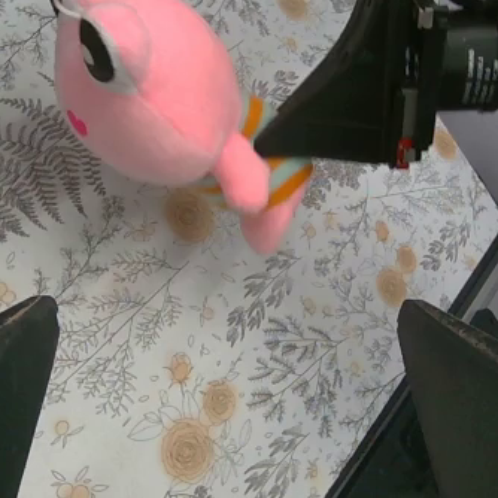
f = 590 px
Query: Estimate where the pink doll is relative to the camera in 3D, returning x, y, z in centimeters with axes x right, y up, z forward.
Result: (-4.0, 7.2, 27.2)
